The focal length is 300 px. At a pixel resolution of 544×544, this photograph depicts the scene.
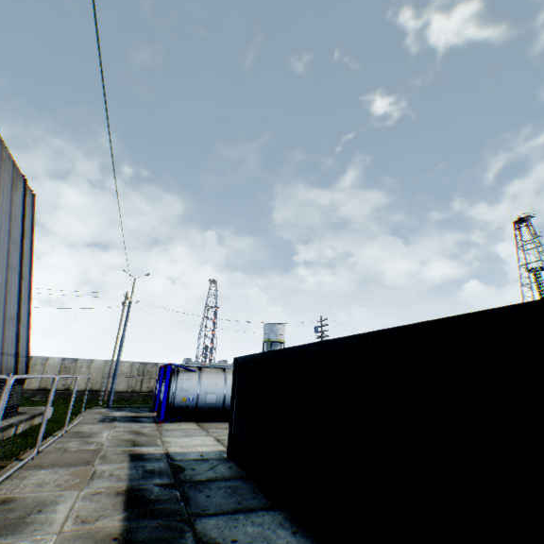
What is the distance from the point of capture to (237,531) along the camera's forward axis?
490 centimetres

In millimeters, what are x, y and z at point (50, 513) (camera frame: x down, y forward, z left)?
(4149, 5195, 3831)

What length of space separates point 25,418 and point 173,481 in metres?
9.25

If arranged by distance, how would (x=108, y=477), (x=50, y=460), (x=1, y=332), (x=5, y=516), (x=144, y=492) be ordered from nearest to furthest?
(x=5, y=516) < (x=144, y=492) < (x=108, y=477) < (x=50, y=460) < (x=1, y=332)

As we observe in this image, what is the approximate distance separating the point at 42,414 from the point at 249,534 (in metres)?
14.5

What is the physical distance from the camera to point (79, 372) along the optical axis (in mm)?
28732

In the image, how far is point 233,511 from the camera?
5627 mm

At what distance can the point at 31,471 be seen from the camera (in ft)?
23.9

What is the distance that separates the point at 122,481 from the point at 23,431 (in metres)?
8.56

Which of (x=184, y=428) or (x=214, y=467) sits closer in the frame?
(x=214, y=467)

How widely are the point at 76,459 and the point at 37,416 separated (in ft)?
24.4

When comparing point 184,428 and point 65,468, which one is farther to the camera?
point 184,428

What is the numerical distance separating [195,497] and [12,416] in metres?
10.6

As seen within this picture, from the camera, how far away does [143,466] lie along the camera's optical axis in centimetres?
816

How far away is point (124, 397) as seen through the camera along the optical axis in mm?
29526

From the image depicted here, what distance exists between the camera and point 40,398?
27.0 metres

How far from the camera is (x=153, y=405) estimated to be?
22.5m

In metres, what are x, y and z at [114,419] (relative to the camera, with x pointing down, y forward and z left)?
(7.97, 16.26, 8.54)

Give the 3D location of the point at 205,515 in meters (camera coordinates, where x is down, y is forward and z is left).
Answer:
(4.32, 5.41, 1.21)

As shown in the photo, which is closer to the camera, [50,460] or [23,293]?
[50,460]

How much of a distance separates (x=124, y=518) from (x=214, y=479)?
261 centimetres

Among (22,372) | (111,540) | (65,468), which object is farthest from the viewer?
(22,372)

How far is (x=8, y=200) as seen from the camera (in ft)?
41.8
